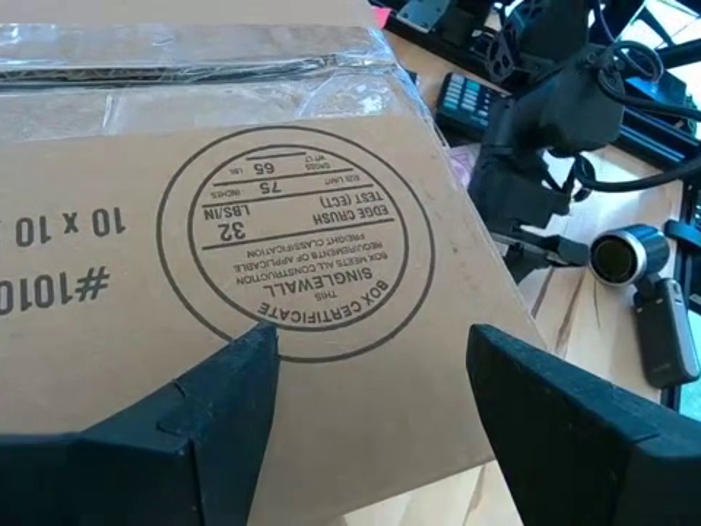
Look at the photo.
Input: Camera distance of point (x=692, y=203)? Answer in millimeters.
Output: 639 mm
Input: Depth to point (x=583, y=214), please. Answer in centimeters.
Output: 58 cm
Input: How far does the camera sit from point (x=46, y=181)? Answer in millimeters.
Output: 133 mm
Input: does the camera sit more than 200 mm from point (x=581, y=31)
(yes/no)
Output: yes
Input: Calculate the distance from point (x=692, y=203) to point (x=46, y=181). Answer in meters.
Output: 0.74 m
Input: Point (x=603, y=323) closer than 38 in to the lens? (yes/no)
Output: yes
